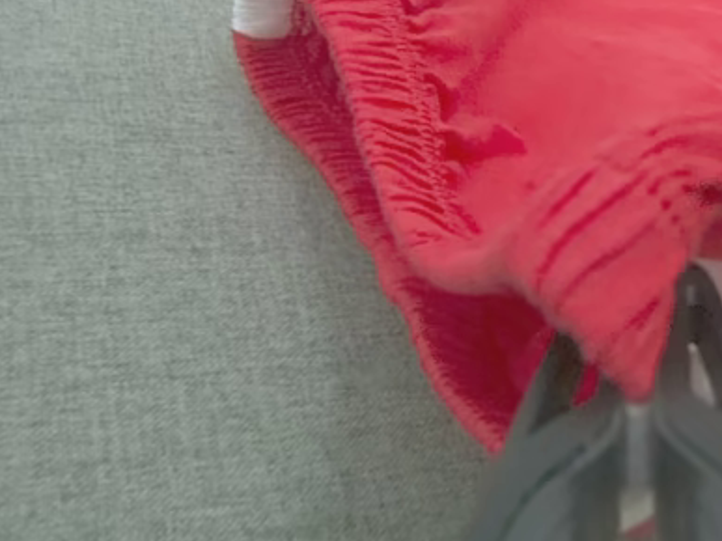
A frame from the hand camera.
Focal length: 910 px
Along the camera's viewing axis, point <131, 508> is 16 cm out.
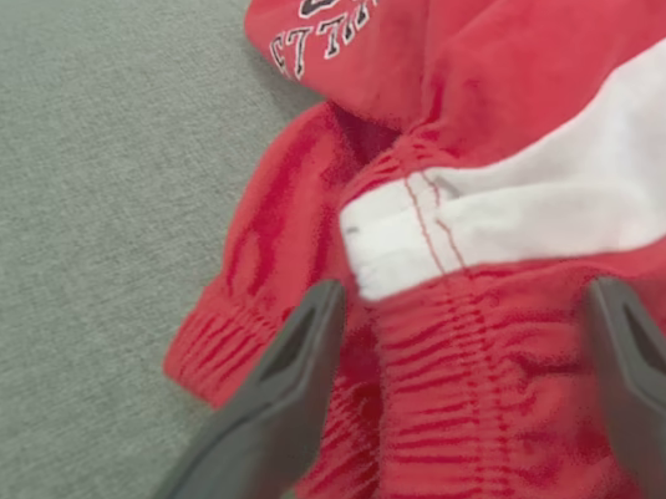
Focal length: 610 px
Along the camera's viewing axis, point <575, 217> is 11 cm out.
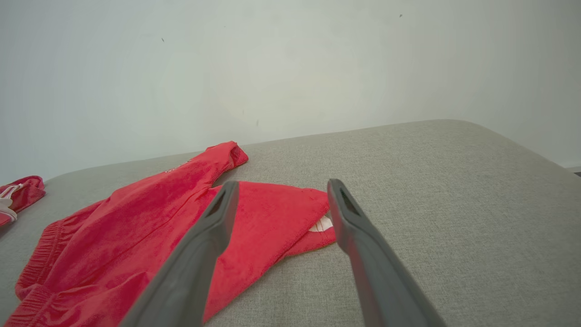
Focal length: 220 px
Along the camera's viewing axis, point <57, 262> is 21 cm out.
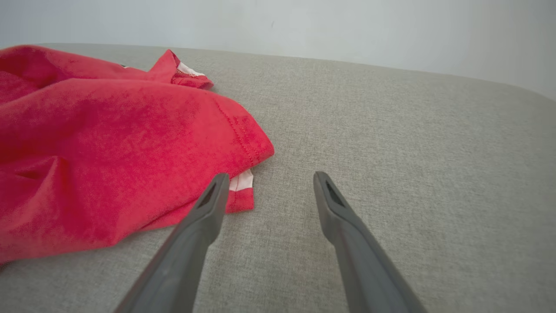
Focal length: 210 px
Along the camera's viewing axis, the garment located at <109, 139> is 13 cm out.
